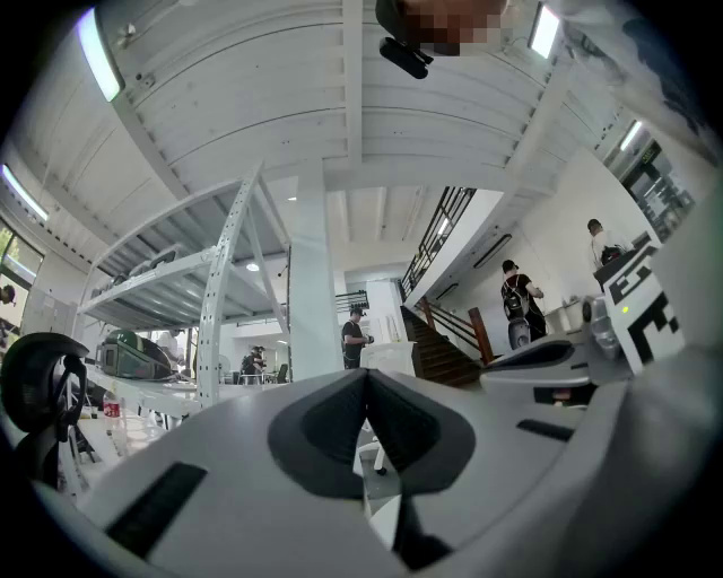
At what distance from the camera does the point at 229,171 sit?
1.20 meters

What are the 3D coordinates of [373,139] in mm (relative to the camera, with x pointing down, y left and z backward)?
(-1398, -80, -1290)

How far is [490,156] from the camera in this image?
147.1 cm

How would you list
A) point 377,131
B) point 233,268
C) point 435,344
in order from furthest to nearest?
point 435,344
point 377,131
point 233,268

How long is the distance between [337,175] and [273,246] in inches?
37.65

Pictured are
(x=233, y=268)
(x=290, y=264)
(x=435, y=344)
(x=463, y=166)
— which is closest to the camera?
(x=233, y=268)

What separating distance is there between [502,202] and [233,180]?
120.99 inches

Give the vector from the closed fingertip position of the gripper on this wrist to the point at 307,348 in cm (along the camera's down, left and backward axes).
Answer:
(22.1, 26.7, -61.7)

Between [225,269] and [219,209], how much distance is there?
1.750 ft

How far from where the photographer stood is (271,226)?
0.84 m

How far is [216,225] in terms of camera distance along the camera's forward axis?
717 mm

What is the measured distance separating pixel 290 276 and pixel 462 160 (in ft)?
7.04

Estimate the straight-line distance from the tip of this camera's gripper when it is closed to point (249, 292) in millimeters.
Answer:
753

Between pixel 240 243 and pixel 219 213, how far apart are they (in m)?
0.26

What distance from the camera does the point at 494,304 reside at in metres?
3.43

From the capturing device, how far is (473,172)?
1594 millimetres

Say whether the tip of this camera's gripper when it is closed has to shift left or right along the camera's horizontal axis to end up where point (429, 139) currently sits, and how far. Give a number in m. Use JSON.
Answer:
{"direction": "right", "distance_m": 0.652}

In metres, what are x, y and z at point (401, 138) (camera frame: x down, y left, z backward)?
(-1.451, -0.355, -1.305)

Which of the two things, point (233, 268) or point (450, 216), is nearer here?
point (233, 268)

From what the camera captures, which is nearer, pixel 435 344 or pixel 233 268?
pixel 233 268

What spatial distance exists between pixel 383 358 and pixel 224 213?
128.0 centimetres

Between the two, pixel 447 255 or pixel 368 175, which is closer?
pixel 368 175

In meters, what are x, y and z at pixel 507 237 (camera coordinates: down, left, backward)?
(-1.009, -2.846, -2.723)

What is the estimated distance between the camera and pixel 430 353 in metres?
3.39

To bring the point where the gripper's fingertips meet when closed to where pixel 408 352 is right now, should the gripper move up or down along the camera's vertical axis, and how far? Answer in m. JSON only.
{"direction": "down", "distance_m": 0.442}

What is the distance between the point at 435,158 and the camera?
1475 mm

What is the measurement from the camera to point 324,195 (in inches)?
47.32
